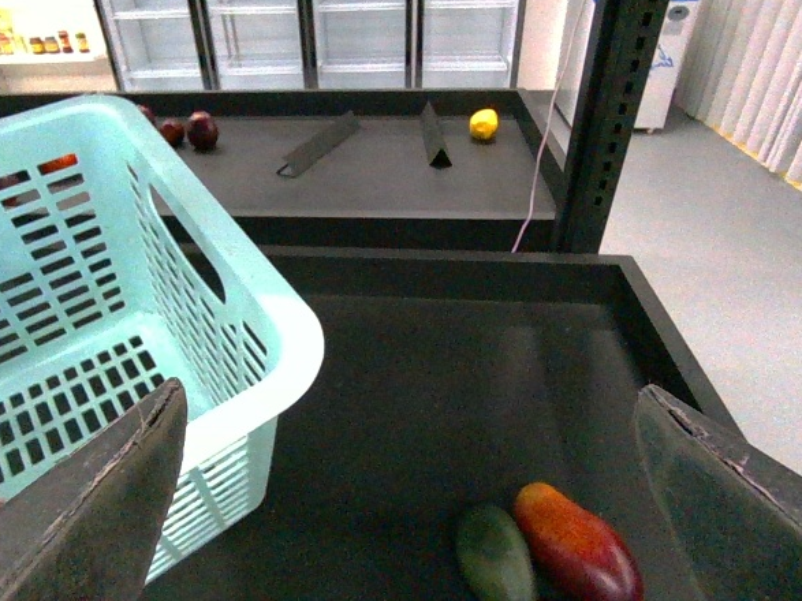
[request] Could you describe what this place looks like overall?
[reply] It looks like a shop or produce display area, with dark, rimmed display surfaces holding a few fruit- or vegetable-like items. A pale green plastic basket stands on the left, and empty white shelves are visible in the background. A grey floor runs along the right side.
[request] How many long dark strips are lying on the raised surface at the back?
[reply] Two
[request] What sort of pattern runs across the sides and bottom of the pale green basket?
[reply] Rows of elongated slots
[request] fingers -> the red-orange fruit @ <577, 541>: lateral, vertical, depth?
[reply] 16.2 cm right, 33.1 cm down, 19.6 cm forward.
